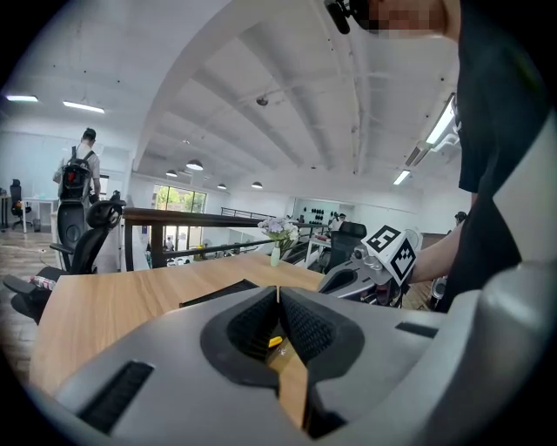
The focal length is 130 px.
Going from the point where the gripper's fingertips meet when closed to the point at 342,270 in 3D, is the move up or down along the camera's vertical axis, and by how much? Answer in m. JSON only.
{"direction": "down", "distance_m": 0.040}

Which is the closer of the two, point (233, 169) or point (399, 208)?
point (399, 208)

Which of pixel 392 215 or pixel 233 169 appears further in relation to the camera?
pixel 233 169

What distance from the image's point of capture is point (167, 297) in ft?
1.11

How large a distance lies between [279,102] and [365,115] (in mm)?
1882

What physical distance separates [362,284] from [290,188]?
5.91 metres

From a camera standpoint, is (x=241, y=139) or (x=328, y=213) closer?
(x=241, y=139)

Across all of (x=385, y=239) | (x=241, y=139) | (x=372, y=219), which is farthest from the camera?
(x=372, y=219)

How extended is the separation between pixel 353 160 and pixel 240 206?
5.03 meters

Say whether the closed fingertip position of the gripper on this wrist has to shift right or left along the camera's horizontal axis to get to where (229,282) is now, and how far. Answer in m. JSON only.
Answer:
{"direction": "left", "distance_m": 0.229}

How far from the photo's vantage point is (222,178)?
5862mm

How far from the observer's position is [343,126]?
273.5 centimetres

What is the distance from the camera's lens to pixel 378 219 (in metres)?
4.61

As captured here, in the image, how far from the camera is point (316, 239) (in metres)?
2.58

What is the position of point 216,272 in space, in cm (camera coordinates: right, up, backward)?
(-31.5, -25.1, -61.2)

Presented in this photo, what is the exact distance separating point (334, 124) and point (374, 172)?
10.009ft

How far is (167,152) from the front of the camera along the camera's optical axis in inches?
164.71

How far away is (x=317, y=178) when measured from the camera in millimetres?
5537

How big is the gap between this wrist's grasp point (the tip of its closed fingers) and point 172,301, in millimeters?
469

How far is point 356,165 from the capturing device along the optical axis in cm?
424.8

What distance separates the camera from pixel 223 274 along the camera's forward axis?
0.60 meters

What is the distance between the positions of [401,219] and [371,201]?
4.916 ft

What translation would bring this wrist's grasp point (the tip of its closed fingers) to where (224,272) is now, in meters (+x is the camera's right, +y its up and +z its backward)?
(-0.288, -0.202, -0.521)

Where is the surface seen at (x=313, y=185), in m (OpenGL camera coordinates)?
(1.567, 1.634, -5.603)

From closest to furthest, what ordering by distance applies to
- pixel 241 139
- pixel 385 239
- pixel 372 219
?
pixel 385 239 → pixel 241 139 → pixel 372 219

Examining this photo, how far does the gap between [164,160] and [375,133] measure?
317.22 inches

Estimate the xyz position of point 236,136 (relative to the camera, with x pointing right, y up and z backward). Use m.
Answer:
(-1.387, 2.866, -3.797)
